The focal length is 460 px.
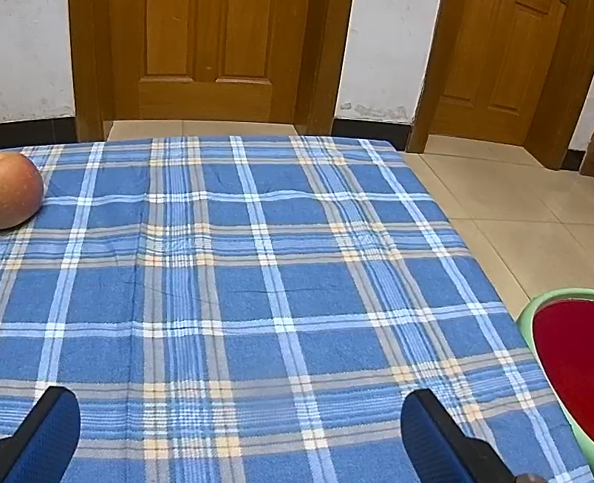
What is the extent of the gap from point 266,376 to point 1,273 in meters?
0.212

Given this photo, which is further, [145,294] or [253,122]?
[253,122]

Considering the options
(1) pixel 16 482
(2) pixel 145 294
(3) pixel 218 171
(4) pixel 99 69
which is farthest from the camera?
(4) pixel 99 69

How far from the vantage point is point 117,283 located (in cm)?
29.8

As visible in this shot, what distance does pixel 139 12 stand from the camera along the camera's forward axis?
59.47 inches

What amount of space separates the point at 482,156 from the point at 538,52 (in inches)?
25.59

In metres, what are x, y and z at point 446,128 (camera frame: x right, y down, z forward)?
(0.734, -0.551, 2.086)

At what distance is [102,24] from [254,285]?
5.139 ft

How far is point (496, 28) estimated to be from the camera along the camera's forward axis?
180.2 centimetres

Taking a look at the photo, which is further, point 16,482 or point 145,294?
point 145,294

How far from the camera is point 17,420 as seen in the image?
0.202 m

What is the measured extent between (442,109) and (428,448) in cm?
214.8

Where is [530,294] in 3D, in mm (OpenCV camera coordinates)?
(725, 149, 1263)

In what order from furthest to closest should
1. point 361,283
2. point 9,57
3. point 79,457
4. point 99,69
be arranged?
point 99,69, point 9,57, point 361,283, point 79,457

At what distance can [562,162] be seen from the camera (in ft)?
6.948

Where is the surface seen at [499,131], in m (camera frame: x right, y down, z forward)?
(1.067, -0.579, 2.163)

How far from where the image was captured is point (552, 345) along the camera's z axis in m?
0.440

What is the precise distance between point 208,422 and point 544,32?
7.757ft

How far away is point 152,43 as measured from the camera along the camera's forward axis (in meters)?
1.601

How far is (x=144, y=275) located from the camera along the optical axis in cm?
30.7

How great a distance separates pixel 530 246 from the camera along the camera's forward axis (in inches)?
57.97

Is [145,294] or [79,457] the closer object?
[79,457]

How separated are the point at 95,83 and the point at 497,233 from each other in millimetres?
1536
